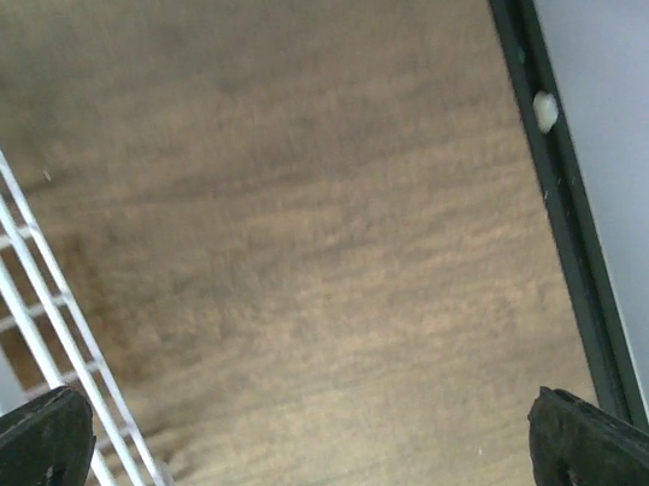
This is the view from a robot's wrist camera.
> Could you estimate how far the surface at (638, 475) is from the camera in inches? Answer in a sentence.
I'd estimate 2.6 in.
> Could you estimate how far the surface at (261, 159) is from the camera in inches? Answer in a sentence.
I'd estimate 8.5 in.
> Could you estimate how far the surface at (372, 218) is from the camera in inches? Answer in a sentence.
I'd estimate 8.8 in.
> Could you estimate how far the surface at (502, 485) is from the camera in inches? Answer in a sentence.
I'd estimate 9.4 in.
